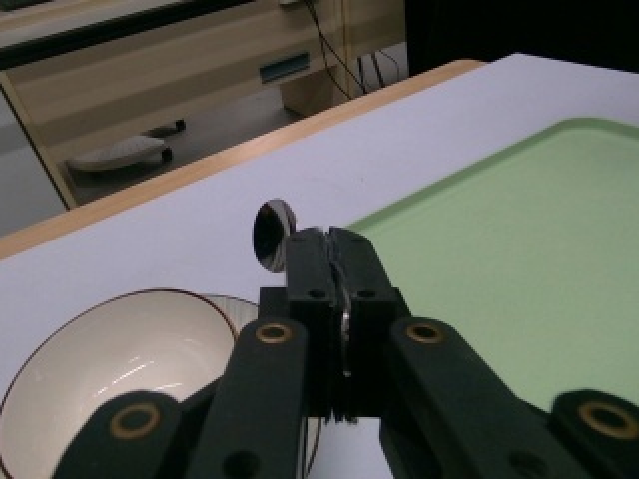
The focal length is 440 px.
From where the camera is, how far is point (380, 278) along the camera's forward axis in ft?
0.295

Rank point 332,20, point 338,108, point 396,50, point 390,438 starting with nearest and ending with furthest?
point 390,438
point 338,108
point 332,20
point 396,50

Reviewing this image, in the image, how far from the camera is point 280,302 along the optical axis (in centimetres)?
9.1

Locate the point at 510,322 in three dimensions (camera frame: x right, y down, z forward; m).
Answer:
(0.122, 0.053, 0.289)

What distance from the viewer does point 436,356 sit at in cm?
6.8

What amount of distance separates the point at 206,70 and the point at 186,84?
3.25 inches

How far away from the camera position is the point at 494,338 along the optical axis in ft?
0.920

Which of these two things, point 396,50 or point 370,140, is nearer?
point 370,140

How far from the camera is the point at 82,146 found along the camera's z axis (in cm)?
131.4

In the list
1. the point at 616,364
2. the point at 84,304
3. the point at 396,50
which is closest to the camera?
the point at 616,364

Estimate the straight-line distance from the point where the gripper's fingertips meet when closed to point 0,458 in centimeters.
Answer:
16.7

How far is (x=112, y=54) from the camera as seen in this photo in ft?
4.083

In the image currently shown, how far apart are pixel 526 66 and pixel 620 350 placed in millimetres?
507

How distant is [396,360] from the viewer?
71 mm

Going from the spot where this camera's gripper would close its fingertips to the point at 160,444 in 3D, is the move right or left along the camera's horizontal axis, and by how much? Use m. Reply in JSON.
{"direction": "left", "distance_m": 0.018}

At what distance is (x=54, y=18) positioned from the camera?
1.082 metres

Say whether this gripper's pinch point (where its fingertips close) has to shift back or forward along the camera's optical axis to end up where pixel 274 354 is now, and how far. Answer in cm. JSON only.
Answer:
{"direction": "back", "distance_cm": 4.7}

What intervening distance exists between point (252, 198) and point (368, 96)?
13.11 inches

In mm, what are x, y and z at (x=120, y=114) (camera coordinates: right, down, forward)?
(-641, -403, 1341)

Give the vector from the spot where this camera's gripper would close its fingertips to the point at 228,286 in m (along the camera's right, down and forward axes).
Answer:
(-0.072, 0.030, 0.230)

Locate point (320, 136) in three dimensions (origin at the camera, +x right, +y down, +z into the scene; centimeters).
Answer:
(0.0, -12.8, 54.2)

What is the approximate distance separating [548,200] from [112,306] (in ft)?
1.164

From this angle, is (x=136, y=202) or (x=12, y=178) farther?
(x=12, y=178)

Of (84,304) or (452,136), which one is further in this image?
(452,136)

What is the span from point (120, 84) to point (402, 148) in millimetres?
1138

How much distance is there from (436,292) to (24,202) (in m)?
1.357

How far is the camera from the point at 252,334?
0.072 meters
